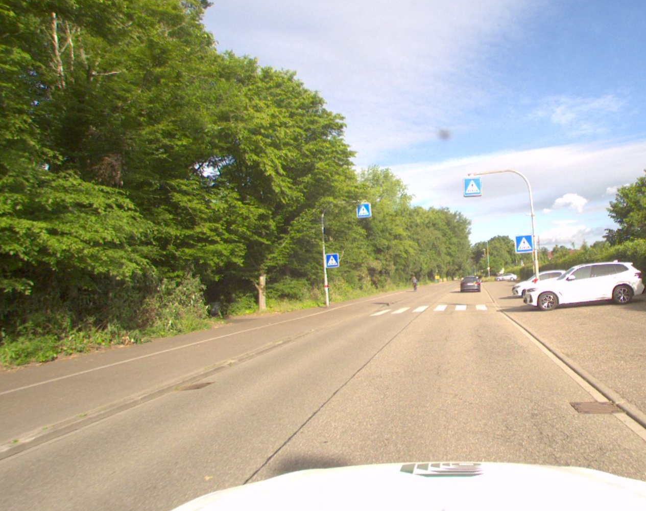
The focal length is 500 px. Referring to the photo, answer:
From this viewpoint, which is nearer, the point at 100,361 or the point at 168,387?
the point at 168,387

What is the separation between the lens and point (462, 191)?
2133 cm

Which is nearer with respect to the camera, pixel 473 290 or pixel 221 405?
pixel 221 405

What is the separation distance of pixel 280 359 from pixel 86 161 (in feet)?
27.6

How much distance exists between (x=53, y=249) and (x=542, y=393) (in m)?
9.97

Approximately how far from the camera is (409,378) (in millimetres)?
7633

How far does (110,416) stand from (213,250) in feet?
44.9

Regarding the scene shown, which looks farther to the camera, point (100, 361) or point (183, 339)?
point (183, 339)

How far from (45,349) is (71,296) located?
283cm

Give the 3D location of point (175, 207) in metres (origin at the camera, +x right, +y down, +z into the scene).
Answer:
(-5.17, -1.72, 20.31)

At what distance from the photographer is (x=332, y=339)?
14.7 metres

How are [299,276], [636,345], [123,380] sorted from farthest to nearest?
1. [299,276]
2. [123,380]
3. [636,345]

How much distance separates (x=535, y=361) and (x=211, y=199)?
1591cm

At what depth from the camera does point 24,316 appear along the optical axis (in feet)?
45.5

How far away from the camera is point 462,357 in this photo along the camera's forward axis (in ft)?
30.4

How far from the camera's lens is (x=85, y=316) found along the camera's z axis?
53.5 feet

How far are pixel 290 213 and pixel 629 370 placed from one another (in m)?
22.0

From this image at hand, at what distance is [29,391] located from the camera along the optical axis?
9731 millimetres

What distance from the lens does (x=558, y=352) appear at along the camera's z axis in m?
8.88

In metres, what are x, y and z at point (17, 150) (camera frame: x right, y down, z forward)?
(-5.97, -2.08, 11.89)

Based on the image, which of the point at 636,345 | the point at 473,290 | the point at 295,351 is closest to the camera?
the point at 636,345

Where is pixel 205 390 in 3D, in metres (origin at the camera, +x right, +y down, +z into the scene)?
(-1.90, 2.29, 9.11)

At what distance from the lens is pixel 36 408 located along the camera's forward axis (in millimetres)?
8299
